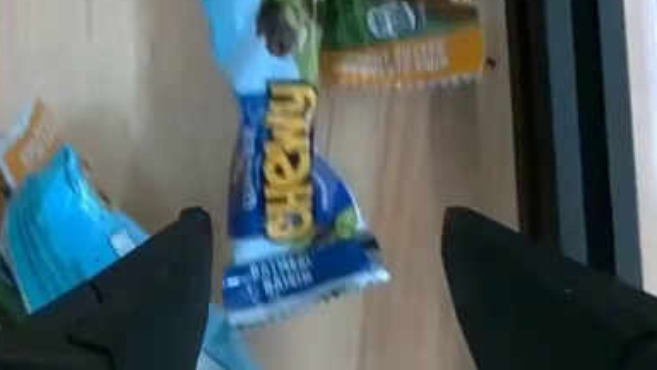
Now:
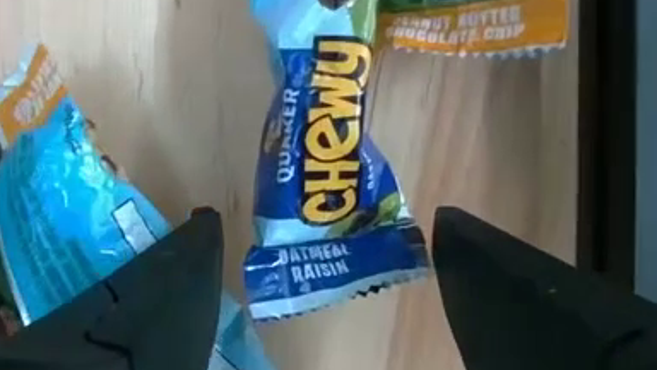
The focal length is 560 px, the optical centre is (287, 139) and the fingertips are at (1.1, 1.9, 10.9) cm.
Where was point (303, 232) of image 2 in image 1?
[269, 250]
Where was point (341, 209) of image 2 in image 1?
[301, 227]
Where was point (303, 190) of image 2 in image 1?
[266, 214]
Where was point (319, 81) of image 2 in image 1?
[272, 119]
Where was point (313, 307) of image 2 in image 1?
[283, 313]
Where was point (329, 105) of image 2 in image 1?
[282, 139]
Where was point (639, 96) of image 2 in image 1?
[555, 110]
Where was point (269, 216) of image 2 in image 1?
[238, 238]
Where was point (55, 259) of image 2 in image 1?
[60, 280]
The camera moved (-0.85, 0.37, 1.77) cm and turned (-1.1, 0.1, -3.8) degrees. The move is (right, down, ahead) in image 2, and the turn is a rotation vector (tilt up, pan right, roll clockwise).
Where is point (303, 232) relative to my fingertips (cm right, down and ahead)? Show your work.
In image 1: (269, 250)
Lens distortion: small
Without the rotation = (269, 250) rotated by (1.1, -0.1, 3.8) degrees = (261, 237)
Disparity in x = 261 - 303 = -42 px
Pixels from centre = 261 - 287 = -26 px
Depth = (focal length · move right - pixels from centre · move ahead) / disparity = (560 · (-0.85) - (-26) · 1.77) / (-42) = (-476 - (-46.02)) / (-42) = -429.98 / (-42) = 10.2 cm
Right of the camera = (x - centre x) · depth / focal length = (303 - 287) · 10.2 / 560 = 0.3 cm
Down from the camera = (y - centre y) · depth / focal length = (232 - 139) · 10.2 / 560 = 1.7 cm
From the fingertips = (right, down, depth) - fingertips = (0.3, 1.7, 10.2) - (1.1, 1.9, 10.9) = (-0.8, -0.2, -0.7) cm
Between the fingers? yes
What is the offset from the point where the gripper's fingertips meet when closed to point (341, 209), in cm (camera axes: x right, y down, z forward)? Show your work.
In image 1: (301, 227)
Lens distortion: small
Without the rotation = (301, 227) rotated by (1.1, -0.1, 3.8) degrees = (294, 217)
Disparity in x = 294 - 341 = -47 px
Pixels from centre = 294 - 287 = 7 px
Depth = (focal length · move right - pixels from centre · move ahead) / disparity = (560 · (-0.85) - 7 · 1.77) / (-47) = (-476 - 12.39) / (-47) = -488.39 / (-47) = 10.4 cm
Right of the camera = (x - centre x) · depth / focal length = (341 - 287) · 10.4 / 560 = 1.0 cm
Down from the camera = (y - centre y) · depth / focal length = (209 - 139) · 10.4 / 560 = 1.3 cm
From the fingertips = (right, down, depth) - fingertips = (1.0, 1.3, 10.4) - (1.1, 1.9, 10.9) = (-0.1, -0.6, -0.5) cm
Between the fingers? yes
